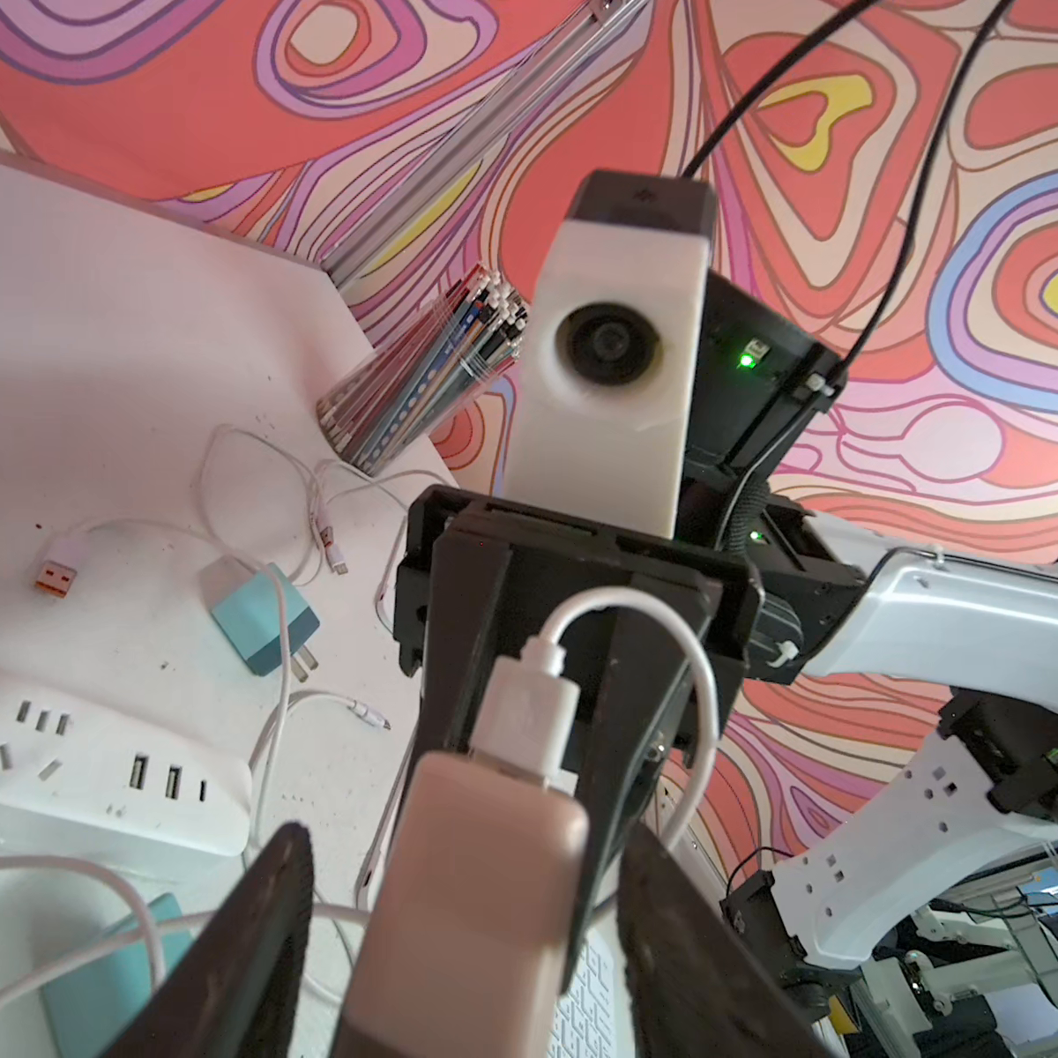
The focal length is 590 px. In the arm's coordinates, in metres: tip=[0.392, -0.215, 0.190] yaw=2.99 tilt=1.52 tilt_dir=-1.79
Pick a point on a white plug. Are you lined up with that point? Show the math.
White plug: at (525, 714)
Where the gripper would land if lowered straight down: (459, 854)
Offset right in the image ≈ -0.006 m (measured in the arm's xy plane; from this camera angle, the point appears right of the landing spot)
Offset up in the image ≈ 0.012 m
Image right, in the arm's axes = (cos(yaw), sin(yaw)) = (cos(2.99), sin(2.99)) = (-0.989, 0.151)
Image up, in the arm's axes = (-sin(yaw), cos(yaw)) = (-0.151, -0.989)
Move = offset right × image right + offset up × image up = -0.006 × (-0.989, 0.151) + 0.012 × (-0.151, -0.989) = (0.004, -0.013) m
Target = tip + move = (0.392, -0.215) + (0.004, -0.013) = (0.396, -0.228) m
Distance to move = √(0.004² + (-0.013)²) = 0.014 m
Lined up (within 0.02 m)? 0.014 < 0.02, so yes
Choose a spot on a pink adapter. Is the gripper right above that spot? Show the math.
Pink adapter: at (469, 907)
Where the gripper would land if lowered straight down: (459, 854)
Offset right in the image ≈ -0.003 m
Offset up in the image ≈ -0.011 m
Image right, in the arm's axes = (cos(yaw), sin(yaw)) = (cos(2.99), sin(2.99)) = (-0.989, 0.151)
Image up, in the arm's axes = (-sin(yaw), cos(yaw)) = (-0.151, -0.989)
Move = offset right × image right + offset up × image up = -0.003 × (-0.989, 0.151) + (-0.011) × (-0.151, -0.989) = (0.005, 0.010) m
Target = tip + move = (0.392, -0.215) + (0.005, 0.010) = (0.397, -0.205) m
Distance to move = √(0.005² + 0.010²) = 0.011 m
Lined up (within 0.02 m)? 0.011 < 0.02, so yes
